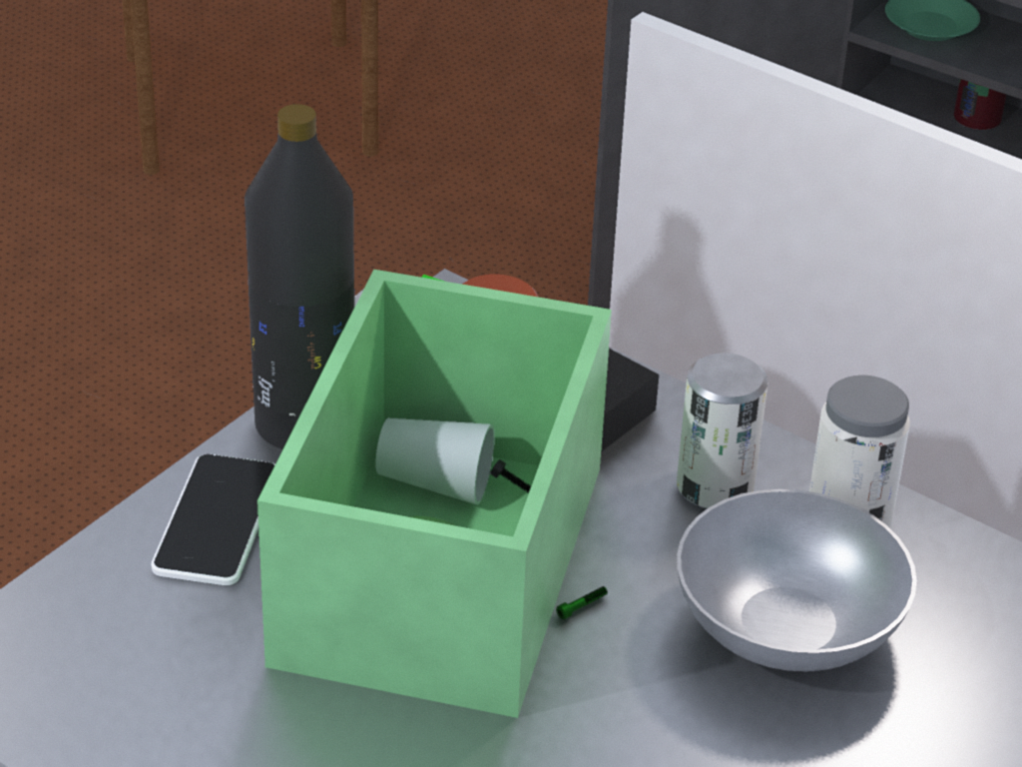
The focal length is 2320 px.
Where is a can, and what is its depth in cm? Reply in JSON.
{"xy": [721, 428], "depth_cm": 188.5}
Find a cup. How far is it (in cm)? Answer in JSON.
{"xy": [438, 455], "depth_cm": 190.0}
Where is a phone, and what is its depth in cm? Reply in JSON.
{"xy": [214, 520], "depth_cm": 190.2}
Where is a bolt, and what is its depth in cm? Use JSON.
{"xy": [509, 475], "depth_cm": 193.7}
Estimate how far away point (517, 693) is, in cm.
173.5
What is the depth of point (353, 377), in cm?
185.1
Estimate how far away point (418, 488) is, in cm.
194.9
